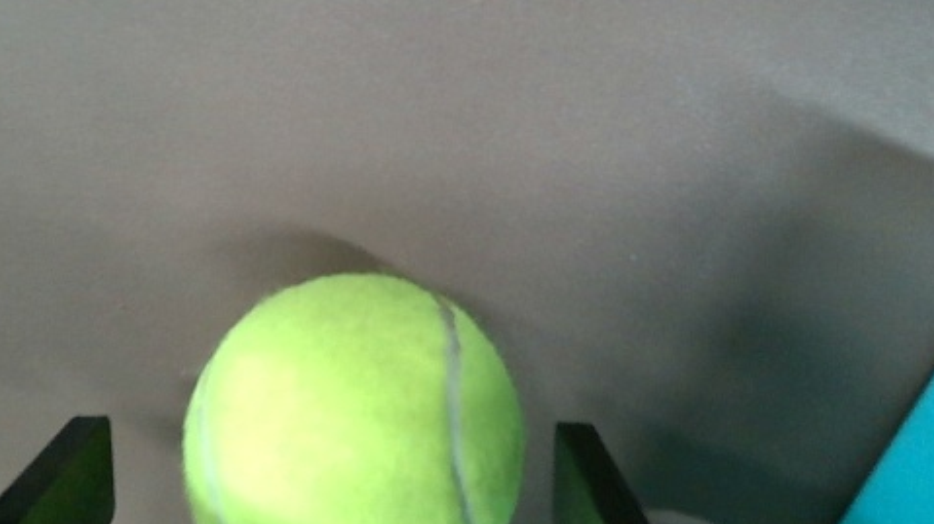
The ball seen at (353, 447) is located 1.6 in from the end effector's fingertips.
